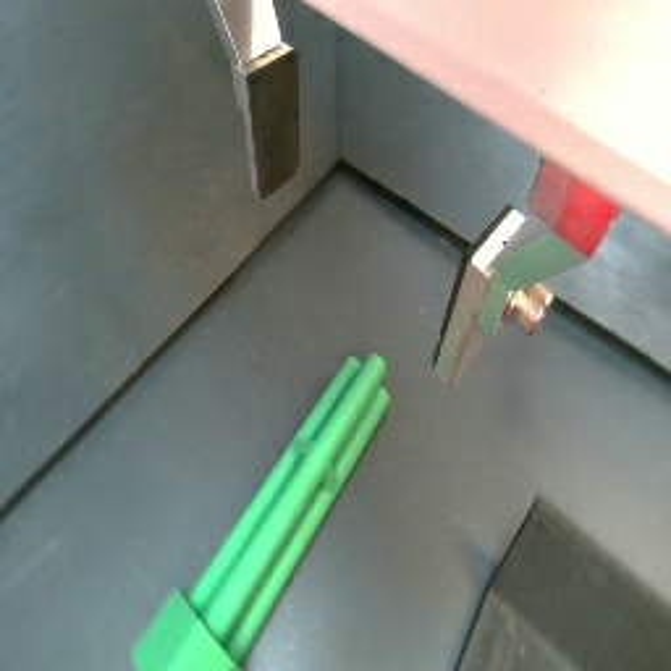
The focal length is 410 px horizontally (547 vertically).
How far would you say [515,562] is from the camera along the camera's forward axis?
0.19 m

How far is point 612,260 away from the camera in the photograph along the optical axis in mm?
252

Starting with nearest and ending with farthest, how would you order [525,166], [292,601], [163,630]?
[163,630], [292,601], [525,166]

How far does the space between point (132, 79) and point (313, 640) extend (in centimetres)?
25.0

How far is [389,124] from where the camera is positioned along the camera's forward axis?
313 mm

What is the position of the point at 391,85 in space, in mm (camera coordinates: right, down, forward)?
(49, -145, 311)

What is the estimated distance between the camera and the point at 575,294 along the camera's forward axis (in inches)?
10.27

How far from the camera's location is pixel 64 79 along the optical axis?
22.0 cm

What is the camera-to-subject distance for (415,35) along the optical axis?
7.6 centimetres

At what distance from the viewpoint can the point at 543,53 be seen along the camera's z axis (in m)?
0.06

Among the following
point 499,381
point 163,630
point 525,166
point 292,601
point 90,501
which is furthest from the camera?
point 525,166

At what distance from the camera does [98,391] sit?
0.762 feet

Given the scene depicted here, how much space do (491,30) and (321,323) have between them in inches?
8.14

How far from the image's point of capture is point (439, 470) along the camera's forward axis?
22.5 cm

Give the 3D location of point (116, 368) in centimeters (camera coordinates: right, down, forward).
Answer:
(-12.3, 1.3, 23.8)

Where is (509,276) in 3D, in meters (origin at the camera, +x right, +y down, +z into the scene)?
(0.046, -0.012, 0.104)

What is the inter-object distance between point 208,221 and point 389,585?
19.6 centimetres

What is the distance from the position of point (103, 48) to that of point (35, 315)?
0.390ft

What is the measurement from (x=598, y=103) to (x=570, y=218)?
3.3cm

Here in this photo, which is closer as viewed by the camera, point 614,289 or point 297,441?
point 297,441

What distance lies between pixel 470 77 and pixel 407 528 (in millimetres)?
178

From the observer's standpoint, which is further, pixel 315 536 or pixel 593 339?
pixel 593 339

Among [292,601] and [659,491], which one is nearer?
[292,601]
